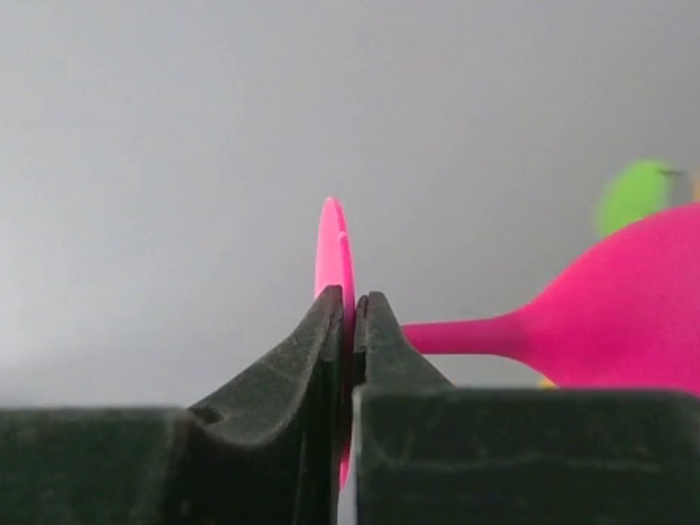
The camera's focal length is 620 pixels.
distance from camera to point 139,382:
98.6 centimeters
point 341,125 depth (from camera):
65.9 centimeters
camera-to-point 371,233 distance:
75.4 centimeters
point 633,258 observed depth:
15.0 centimeters
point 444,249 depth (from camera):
75.9 centimeters
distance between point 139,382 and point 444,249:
53.8 centimeters
